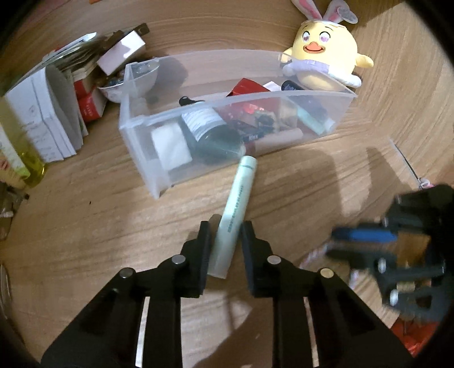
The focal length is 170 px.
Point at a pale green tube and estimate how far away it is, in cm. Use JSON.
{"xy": [226, 238], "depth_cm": 11.6}
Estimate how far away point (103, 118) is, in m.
0.21
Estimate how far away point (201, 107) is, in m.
0.10
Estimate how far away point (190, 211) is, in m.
0.14
